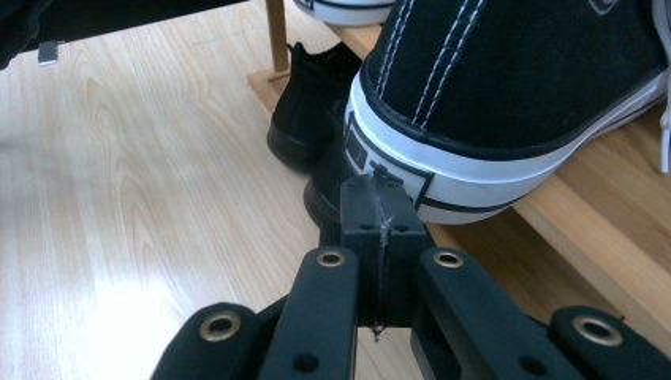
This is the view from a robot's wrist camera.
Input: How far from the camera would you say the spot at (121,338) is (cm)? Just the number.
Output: 27.3
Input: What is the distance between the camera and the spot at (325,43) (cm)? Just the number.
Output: 51.2
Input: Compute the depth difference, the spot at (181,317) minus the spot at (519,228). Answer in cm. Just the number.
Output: -6.3
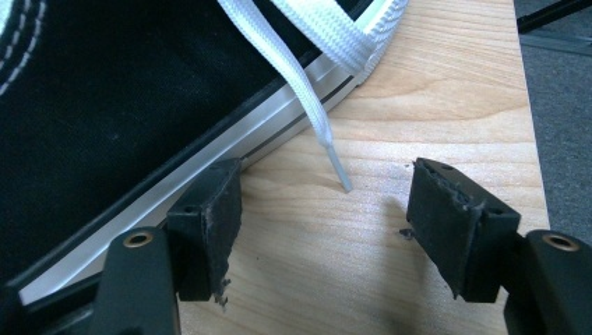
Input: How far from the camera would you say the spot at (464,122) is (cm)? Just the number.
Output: 12.9
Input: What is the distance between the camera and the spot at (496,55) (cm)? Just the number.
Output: 14.8
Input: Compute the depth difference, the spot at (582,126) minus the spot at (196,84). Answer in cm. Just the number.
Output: 76.7
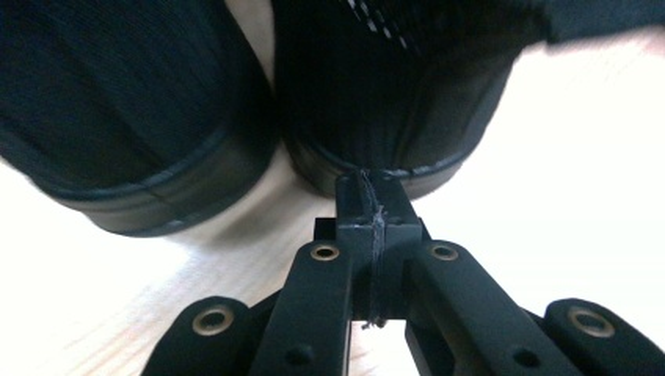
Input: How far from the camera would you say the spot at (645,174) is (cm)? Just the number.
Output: 16.0
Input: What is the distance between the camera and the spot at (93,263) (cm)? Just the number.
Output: 14.3
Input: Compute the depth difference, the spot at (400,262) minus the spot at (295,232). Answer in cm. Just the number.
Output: -6.8
